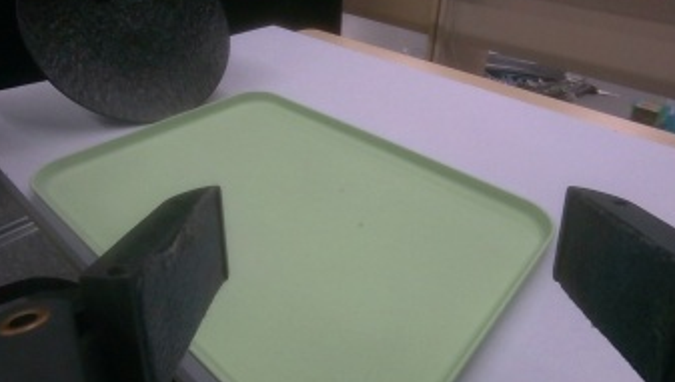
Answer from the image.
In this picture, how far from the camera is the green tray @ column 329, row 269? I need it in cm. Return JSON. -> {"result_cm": 30.9}
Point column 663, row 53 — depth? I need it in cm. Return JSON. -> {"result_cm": 89.0}
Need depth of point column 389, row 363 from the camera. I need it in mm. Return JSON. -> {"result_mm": 252}
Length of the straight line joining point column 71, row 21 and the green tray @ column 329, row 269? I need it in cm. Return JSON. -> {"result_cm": 38.1}
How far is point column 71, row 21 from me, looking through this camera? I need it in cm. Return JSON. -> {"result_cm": 44.9}
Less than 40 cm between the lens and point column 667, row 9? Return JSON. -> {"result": false}
